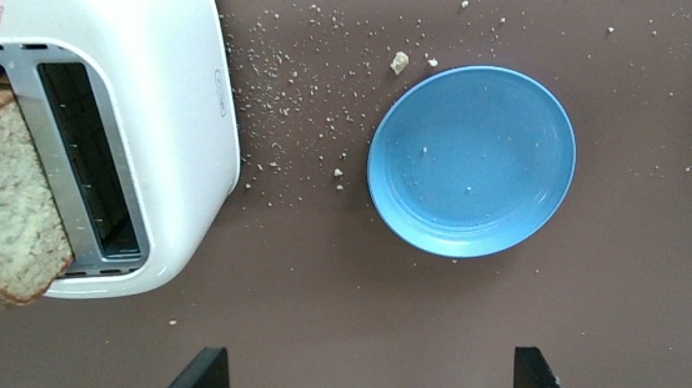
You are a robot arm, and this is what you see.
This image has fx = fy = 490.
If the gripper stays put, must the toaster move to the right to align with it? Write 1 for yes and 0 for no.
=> 1
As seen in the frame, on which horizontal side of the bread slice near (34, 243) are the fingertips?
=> right
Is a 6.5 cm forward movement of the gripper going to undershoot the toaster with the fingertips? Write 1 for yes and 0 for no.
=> 1
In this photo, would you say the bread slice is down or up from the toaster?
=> down
